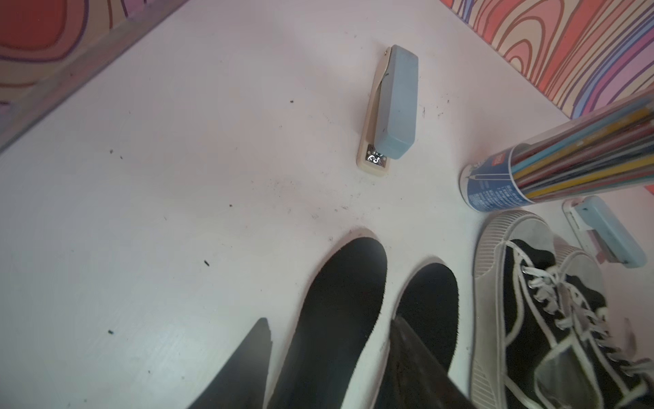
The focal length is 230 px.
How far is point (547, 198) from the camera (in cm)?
24.1
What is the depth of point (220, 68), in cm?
25.7
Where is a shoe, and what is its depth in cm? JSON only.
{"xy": [528, 352], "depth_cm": 22.6}
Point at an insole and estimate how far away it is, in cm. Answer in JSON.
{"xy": [341, 305], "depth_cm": 23.7}
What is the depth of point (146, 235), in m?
0.205
